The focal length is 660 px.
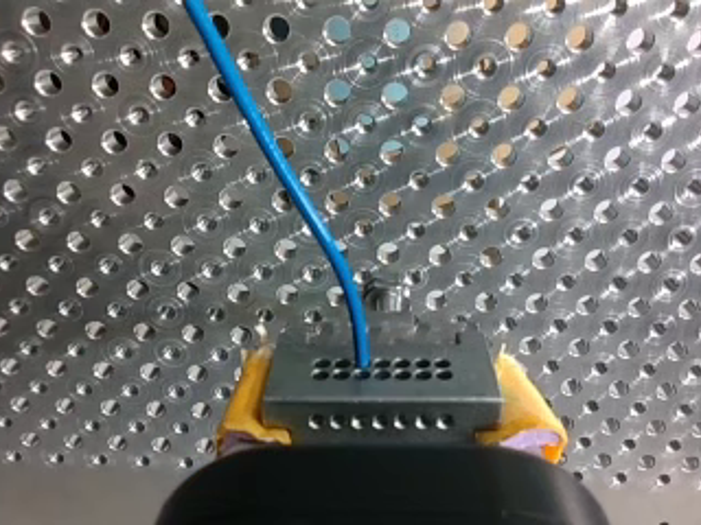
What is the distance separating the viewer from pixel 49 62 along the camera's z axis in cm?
23.3

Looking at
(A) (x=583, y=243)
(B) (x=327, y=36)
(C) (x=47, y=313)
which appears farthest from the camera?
(C) (x=47, y=313)

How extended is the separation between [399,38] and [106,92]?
0.105 meters

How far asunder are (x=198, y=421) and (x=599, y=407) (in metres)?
0.178

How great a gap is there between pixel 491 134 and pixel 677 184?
0.072 metres

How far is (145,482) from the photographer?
316 mm

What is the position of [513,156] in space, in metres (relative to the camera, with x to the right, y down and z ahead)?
(0.059, -0.039, 0.239)

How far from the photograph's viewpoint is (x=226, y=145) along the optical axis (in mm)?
245

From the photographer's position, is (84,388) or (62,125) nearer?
(62,125)

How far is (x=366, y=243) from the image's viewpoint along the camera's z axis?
256 millimetres

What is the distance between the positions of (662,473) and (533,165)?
0.541ft

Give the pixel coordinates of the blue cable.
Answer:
(279, 165)

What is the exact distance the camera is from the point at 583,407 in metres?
0.285

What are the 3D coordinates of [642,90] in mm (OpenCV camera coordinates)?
(100, -59, 226)

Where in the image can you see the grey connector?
(382, 379)

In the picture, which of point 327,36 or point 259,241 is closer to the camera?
point 327,36

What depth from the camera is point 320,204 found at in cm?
25.0

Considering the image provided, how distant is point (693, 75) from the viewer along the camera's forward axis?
22.3 cm

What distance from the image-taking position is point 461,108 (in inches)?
9.12
